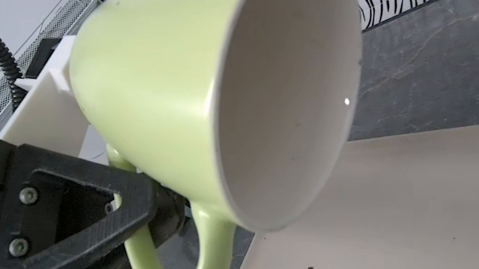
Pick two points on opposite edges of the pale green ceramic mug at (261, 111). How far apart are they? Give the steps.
Actual size ~ 10.7 cm
Endpoints: (110, 162), (358, 80)
Apparent size = sqrt((358 - 110)**2 + (162 - 80)**2) = 261 px
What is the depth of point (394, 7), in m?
0.53
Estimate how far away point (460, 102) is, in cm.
33.2
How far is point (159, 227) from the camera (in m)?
0.14
